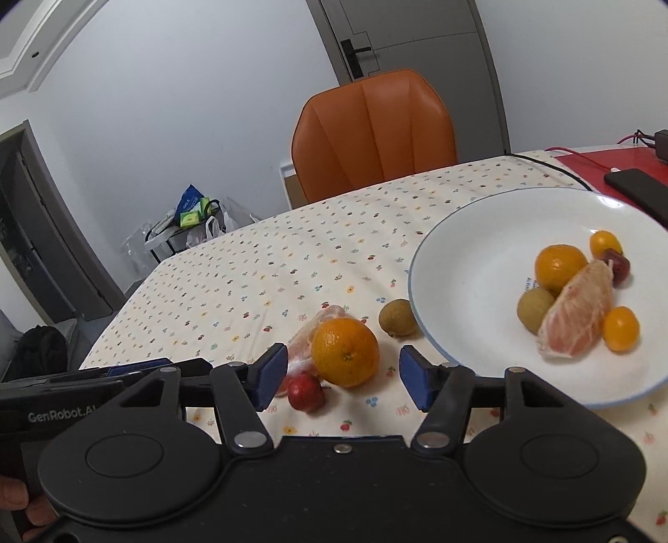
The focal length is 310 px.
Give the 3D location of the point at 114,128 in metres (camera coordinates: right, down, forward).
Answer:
(-1.687, -1.090, 1.645)

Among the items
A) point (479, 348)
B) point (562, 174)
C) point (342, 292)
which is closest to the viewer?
point (479, 348)

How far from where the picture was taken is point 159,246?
2061 millimetres

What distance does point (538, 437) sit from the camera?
50 mm

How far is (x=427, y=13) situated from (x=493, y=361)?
6.041 ft

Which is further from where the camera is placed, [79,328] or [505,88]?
[79,328]

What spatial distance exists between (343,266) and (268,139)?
170.8 cm

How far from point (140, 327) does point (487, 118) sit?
6.262 feet

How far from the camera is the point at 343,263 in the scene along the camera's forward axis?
0.31 meters

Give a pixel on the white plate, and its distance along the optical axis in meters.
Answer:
[472,251], 0.233 meters

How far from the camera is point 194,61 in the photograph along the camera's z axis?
1.42m

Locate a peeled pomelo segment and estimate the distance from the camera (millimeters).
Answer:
(578,311), 134 millimeters

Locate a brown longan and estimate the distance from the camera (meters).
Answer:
[535, 310], 0.157 meters

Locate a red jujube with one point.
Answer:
[621, 264]

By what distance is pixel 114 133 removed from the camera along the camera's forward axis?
1671mm

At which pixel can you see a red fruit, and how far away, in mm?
(306,392), 180 mm

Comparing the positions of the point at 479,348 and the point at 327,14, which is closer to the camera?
the point at 479,348

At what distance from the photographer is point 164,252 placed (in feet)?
6.93

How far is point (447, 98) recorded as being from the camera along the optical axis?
1.49 m

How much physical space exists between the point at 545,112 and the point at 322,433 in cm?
148.4

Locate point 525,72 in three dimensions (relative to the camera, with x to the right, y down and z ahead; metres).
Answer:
(0.843, -0.935, 1.023)

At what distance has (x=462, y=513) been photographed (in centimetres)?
3.6
